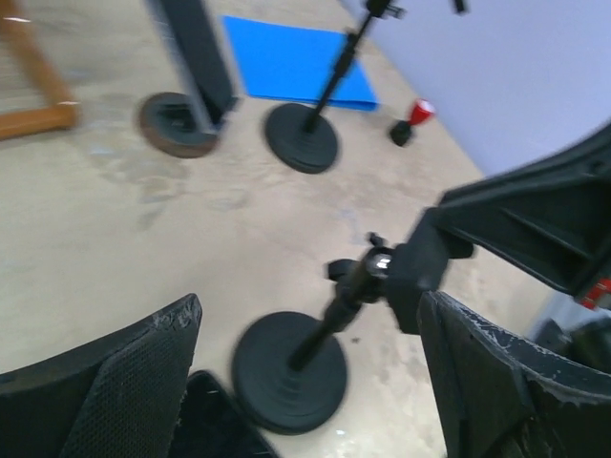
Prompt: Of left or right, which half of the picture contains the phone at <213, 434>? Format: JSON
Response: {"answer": "left"}

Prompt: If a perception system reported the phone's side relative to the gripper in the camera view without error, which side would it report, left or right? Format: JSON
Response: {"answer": "left"}

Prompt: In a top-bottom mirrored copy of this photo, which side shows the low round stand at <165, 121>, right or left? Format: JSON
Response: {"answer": "left"}

